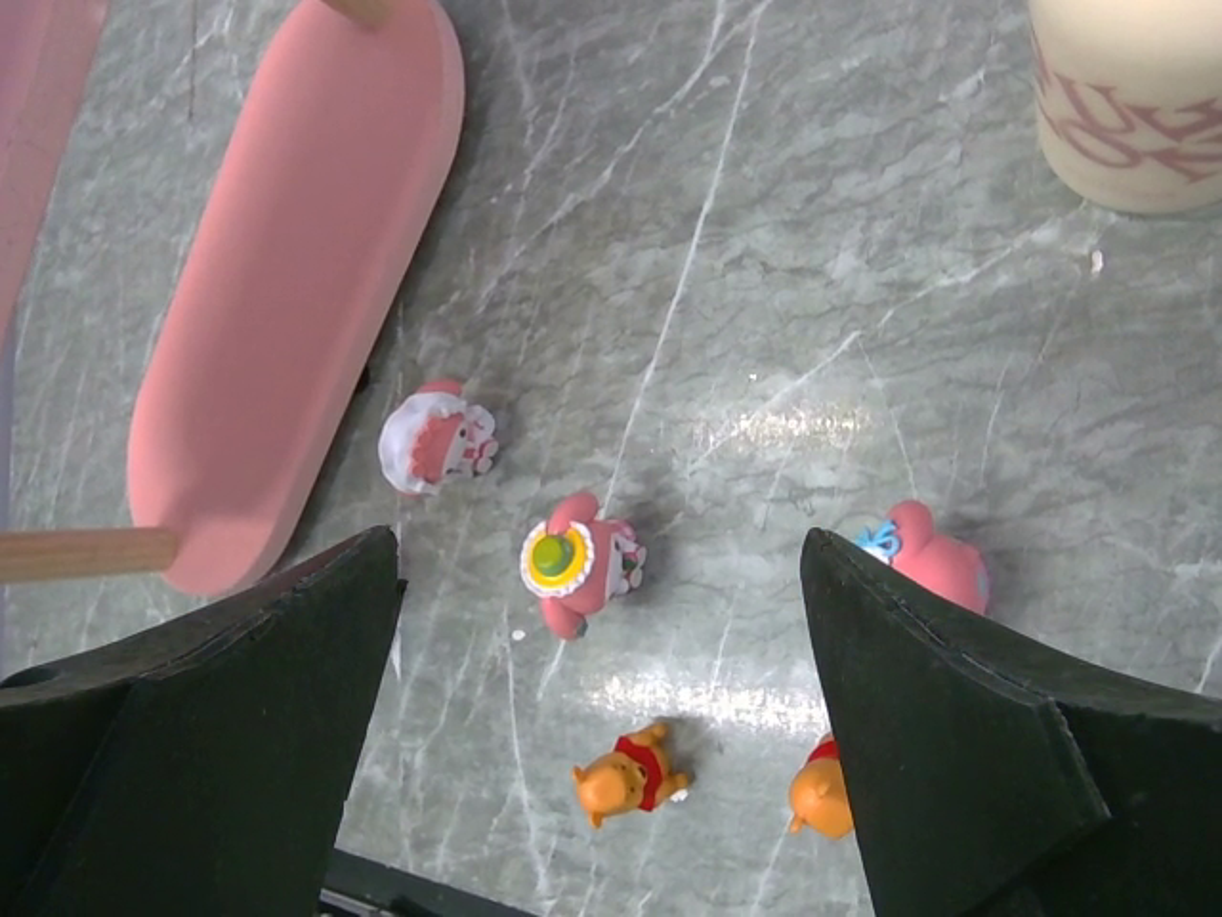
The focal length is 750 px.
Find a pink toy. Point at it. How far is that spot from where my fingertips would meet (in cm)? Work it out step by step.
Where the fingertips would meet: at (598, 547), depth: about 14.9 cm
Pink toy: at (583, 562), depth: about 29.5 cm
Ahead = object depth - fingertip depth = 29.5 - 14.9 = 14.6 cm
Right of the fingertips: about -1.1 cm
Down from the fingertips: about 2.4 cm
Straight-line distance = sqrt(ahead^2 + right^2 + down^2) = sqrt(14.6^2 + (-1.1)^2 + 2.4^2) = 14.8 cm
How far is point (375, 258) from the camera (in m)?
0.404
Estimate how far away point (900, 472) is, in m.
0.287
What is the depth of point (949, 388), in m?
0.280
